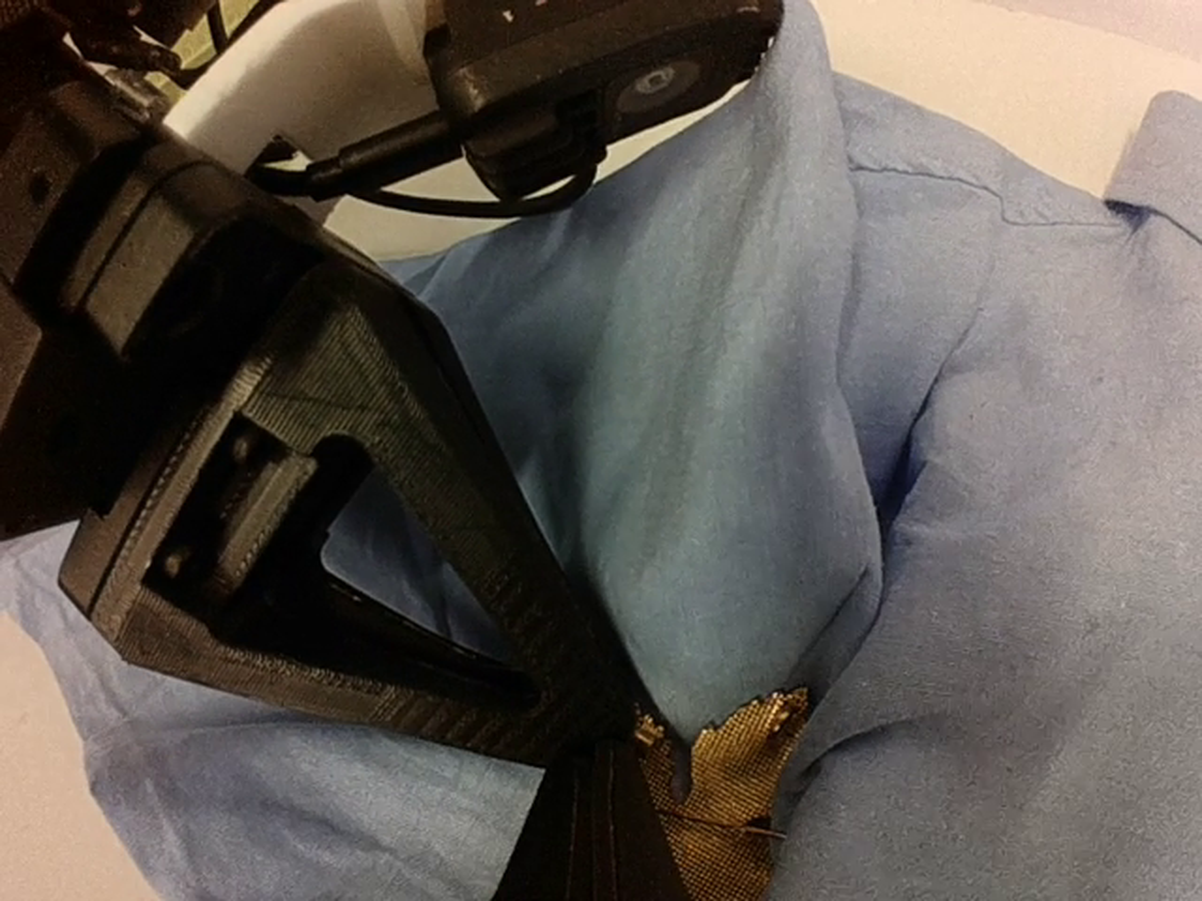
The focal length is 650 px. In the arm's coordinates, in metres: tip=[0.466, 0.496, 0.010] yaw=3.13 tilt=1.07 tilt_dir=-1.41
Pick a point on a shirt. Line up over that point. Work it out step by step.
Shirt: pixel (1052, 472)
Going straight down, the gripper lands at: (596, 783)
Offset right in the picture ≈ 0.088 m
Offset up in the picture ≈ 0.040 m
Picture right, in the arm's axes = (cos(yaw), sin(yaw)) = (cos(3.13), sin(3.13)) = (-1.000, 0.012)
Picture up, in the arm's axes = (-sin(yaw), cos(yaw)) = (-0.012, -1.000)
Move = offset right × picture right + offset up × picture up = 0.088 × (-1.000, 0.012) + 0.040 × (-0.012, -1.000) = (-0.088, -0.039) m
Target = tip + move = (0.466, 0.496) + (-0.088, -0.039) = (0.378, 0.457) m
Distance to move = √((-0.088)² + (-0.039)²) = 0.096 m
Lined up to begin with (within 0.02 m)? 0.096 ≥ 0.02, so no
